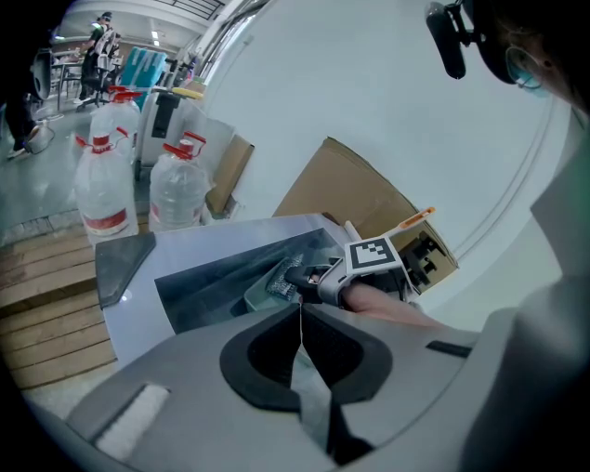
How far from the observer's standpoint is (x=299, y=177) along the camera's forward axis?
0.54 m

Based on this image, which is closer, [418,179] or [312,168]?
[418,179]

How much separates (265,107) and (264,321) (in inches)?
36.27

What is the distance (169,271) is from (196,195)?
1.907 ft

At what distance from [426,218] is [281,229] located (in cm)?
42.1

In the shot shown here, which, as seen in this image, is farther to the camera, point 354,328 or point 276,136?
point 276,136

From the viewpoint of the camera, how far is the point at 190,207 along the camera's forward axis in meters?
0.56

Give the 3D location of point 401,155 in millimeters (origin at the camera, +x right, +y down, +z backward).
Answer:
(331, -251, -337)

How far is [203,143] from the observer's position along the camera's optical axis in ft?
1.64

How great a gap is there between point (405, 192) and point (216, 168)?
1.02m

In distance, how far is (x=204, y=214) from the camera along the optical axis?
0.88 metres

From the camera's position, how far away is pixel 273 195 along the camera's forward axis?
645mm

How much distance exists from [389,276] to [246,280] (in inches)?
9.70

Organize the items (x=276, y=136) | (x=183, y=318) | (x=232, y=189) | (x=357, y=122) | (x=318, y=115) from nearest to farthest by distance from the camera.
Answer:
(x=183, y=318) → (x=357, y=122) → (x=318, y=115) → (x=276, y=136) → (x=232, y=189)

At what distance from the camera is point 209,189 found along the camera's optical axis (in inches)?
22.80

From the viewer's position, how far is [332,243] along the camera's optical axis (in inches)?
13.83

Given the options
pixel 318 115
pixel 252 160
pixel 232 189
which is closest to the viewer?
pixel 318 115

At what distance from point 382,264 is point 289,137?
63.4cm

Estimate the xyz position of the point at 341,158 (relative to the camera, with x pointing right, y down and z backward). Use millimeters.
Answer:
(160, -270, -437)

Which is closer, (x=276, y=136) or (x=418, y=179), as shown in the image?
(x=418, y=179)

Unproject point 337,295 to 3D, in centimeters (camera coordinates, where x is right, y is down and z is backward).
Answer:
(4.8, 6.7, -14.8)

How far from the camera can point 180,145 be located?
401 millimetres

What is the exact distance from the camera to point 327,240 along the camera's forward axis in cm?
35.7
